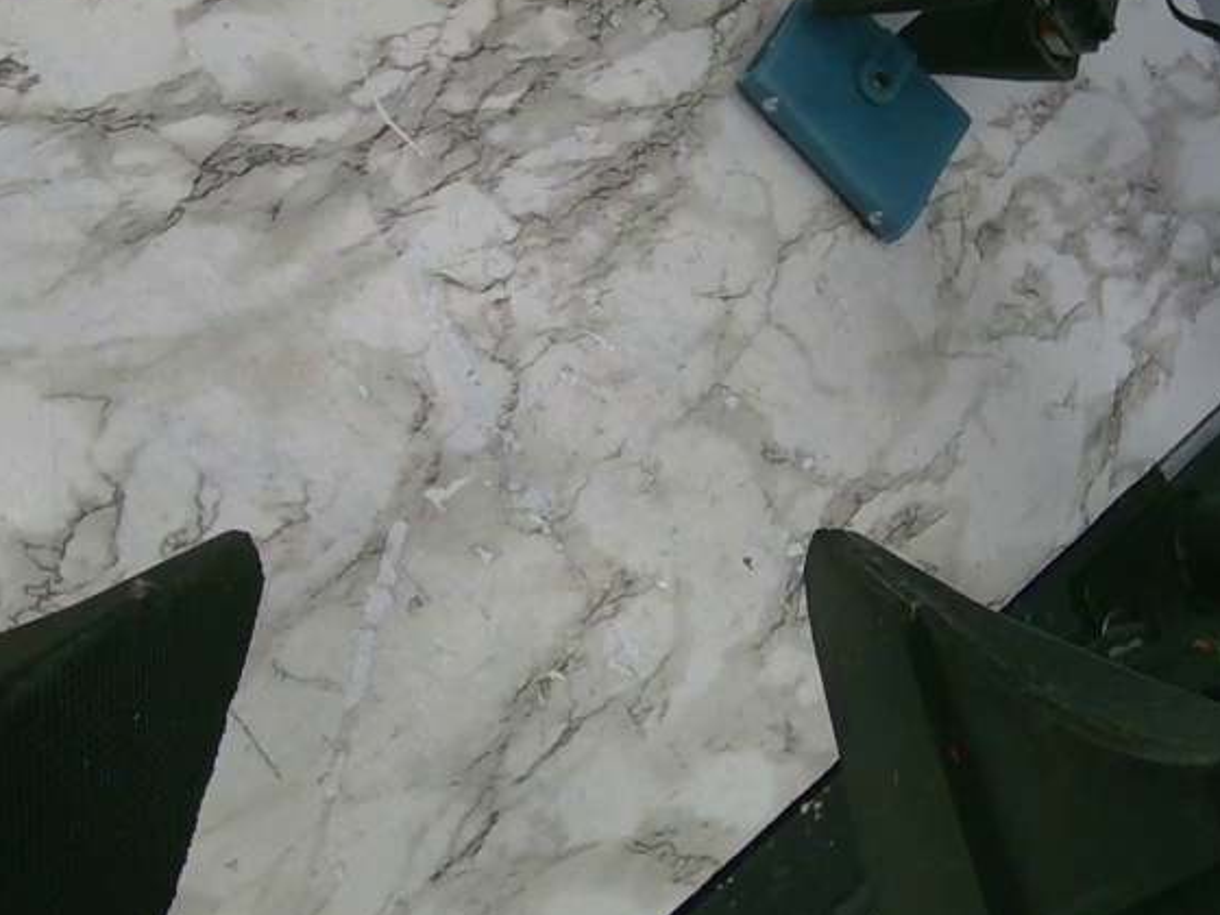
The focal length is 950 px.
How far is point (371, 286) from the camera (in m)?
0.33
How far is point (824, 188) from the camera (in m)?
0.43
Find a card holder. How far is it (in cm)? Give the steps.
Pixel: (857, 105)
Endpoints: (780, 23), (933, 186)
Apparent span = √((933 - 780)² + (186 - 23)²) = 224 px
Physical span ≈ 10.6 cm
Distance = focal length × physical span / apparent span = 950 × 10.6 / 224 = 45.0 cm
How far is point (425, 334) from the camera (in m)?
0.34
